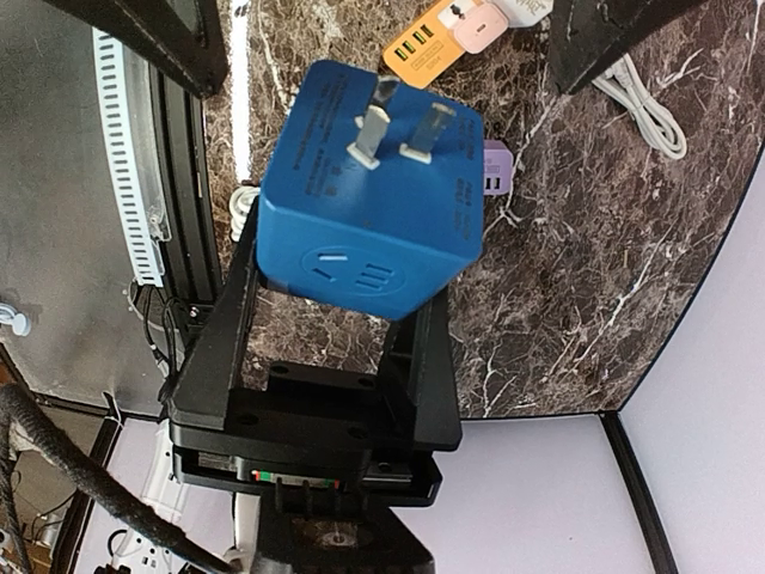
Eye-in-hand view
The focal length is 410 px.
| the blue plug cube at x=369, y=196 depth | 10.1 centimetres |
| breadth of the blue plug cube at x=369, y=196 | 5.9 centimetres |
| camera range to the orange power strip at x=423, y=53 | 31.5 centimetres |
